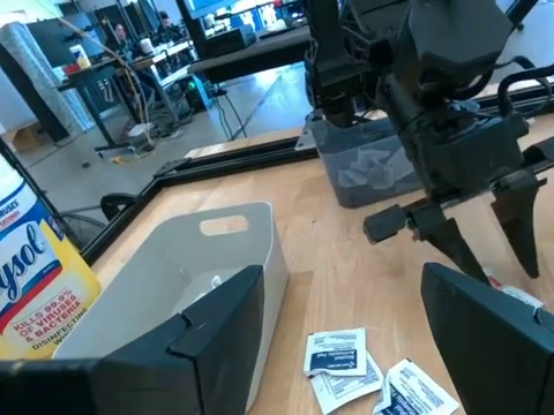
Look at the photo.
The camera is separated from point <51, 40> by 406.8 centimeters.
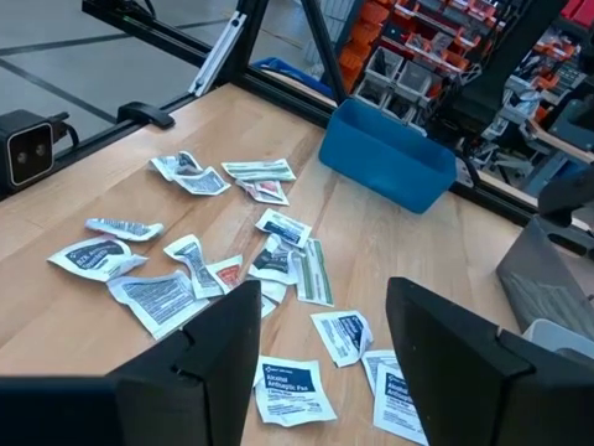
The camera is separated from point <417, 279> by 43.3 centimeters.
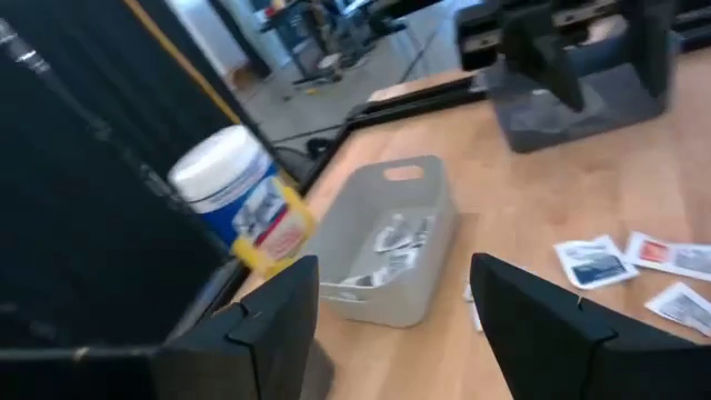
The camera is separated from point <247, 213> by 41.4 centimeters.
